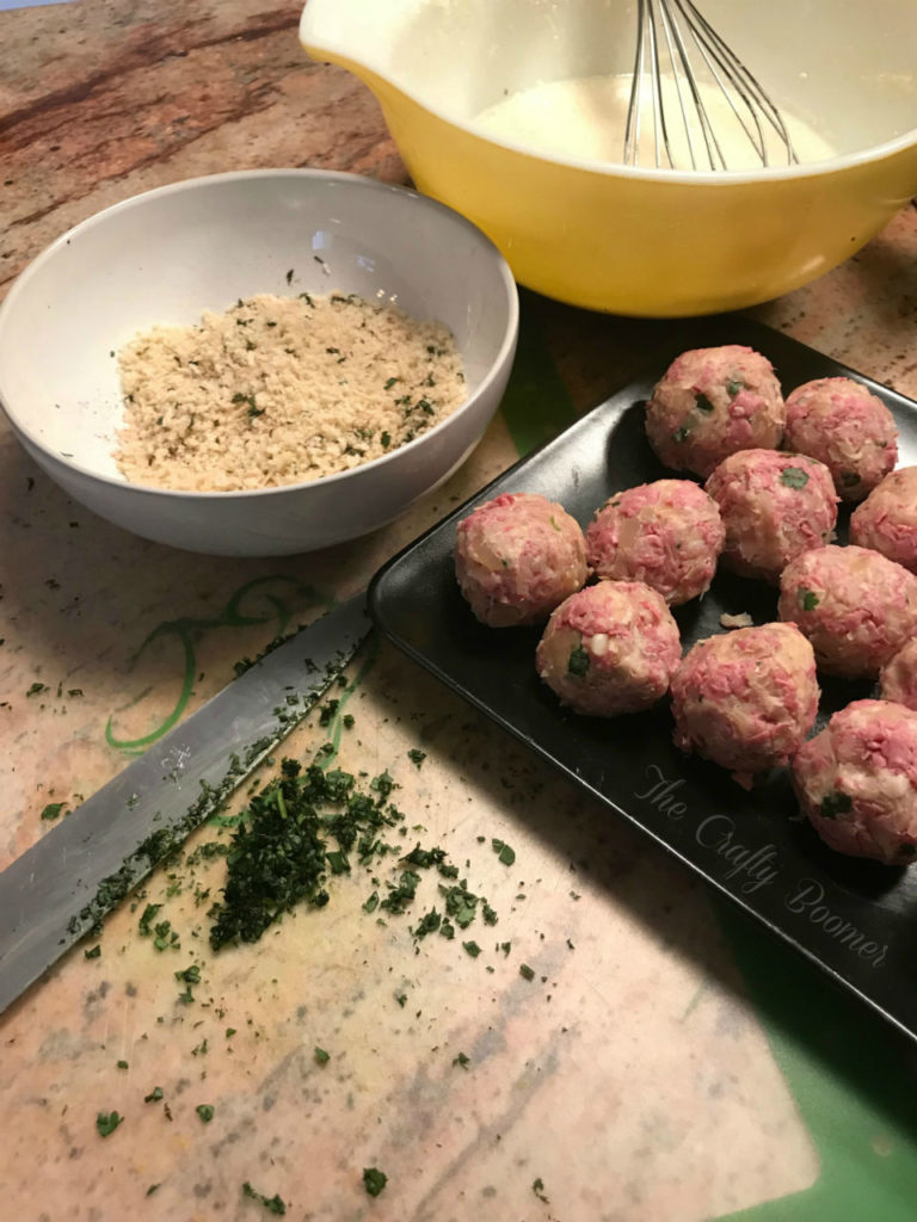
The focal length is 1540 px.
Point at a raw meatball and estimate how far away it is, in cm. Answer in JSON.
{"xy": [746, 698], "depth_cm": 40.4}
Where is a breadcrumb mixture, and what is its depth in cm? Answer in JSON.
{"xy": [282, 392], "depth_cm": 48.4}
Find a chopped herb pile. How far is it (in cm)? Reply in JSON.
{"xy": [311, 857], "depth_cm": 41.2}
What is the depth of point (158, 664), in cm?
45.8
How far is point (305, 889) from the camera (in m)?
0.410
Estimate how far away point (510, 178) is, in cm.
47.4
